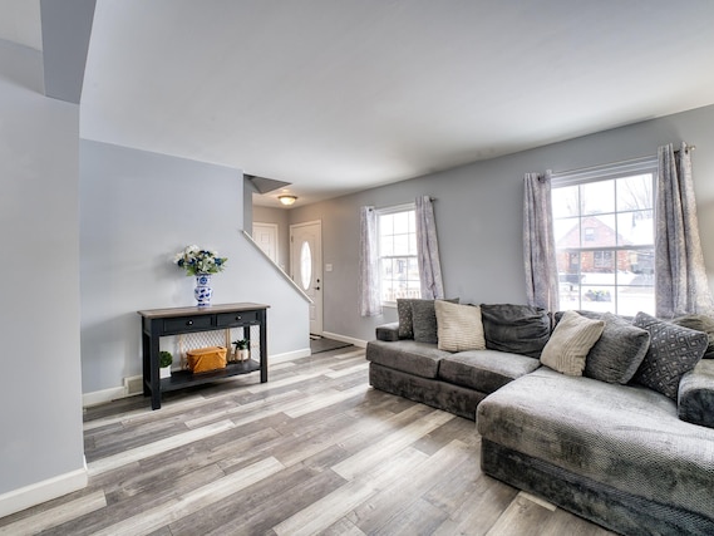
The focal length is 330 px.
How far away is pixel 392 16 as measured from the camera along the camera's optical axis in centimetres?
158

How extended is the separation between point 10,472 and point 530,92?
3.79 meters

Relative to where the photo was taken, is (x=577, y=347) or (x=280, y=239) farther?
(x=280, y=239)

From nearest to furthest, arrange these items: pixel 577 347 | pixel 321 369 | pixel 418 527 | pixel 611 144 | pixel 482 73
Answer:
pixel 418 527
pixel 482 73
pixel 577 347
pixel 611 144
pixel 321 369

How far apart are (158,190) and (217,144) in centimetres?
84

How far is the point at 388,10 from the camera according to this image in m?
1.54

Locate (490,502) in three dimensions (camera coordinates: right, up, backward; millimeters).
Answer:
(705, -1246, -1783)

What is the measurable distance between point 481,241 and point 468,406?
6.10ft

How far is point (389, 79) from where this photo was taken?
212cm

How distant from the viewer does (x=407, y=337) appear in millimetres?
3611

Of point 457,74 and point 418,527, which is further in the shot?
point 457,74

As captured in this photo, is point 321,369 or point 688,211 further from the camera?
point 321,369

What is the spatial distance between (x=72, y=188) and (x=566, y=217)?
3.94 meters

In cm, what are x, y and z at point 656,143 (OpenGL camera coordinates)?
(243, 101, -273)

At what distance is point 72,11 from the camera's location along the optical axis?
1.21 metres

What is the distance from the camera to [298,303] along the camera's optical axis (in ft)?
15.0

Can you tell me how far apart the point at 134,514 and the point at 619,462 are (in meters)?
2.37

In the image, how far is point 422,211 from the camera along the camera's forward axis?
425 cm

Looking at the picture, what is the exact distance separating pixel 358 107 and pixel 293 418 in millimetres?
2507

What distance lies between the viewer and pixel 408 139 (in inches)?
124

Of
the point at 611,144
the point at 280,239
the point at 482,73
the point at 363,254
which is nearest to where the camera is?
the point at 482,73

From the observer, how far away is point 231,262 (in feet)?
13.0

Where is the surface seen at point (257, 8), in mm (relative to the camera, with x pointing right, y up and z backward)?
(-453, 1184, -1524)
